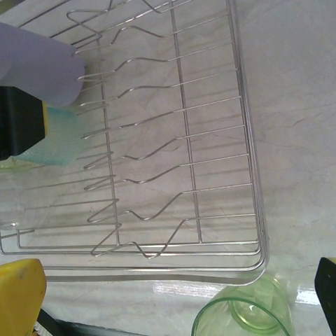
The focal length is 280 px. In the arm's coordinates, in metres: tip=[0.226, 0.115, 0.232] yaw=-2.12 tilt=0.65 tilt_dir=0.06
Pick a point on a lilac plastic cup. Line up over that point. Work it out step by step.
Lilac plastic cup: at (21, 59)
Spot straight below the gripper: (262, 212)
Error right in the picture ≈ -0.228 m
Error up in the picture ≈ 0.168 m
Picture right, in the arm's axes = (cos(yaw), sin(yaw)) = (cos(-2.12), sin(-2.12)) = (-0.522, -0.853)
Picture up, in the arm's axes = (-sin(yaw), cos(yaw)) = (0.853, -0.522)
Move = error right * picture right + error up * picture up = -0.228 * (-0.522, -0.853) + 0.168 * (0.853, -0.522) = (0.262, 0.107) m
Goal = tip + move = (0.226, 0.115) + (0.262, 0.107) = (0.488, 0.222) m
Length of the move = sqrt(0.262^2 + 0.107^2) = 0.283 m
Lined up before the move (within 0.02 m)? 0.283 >= 0.02, so no
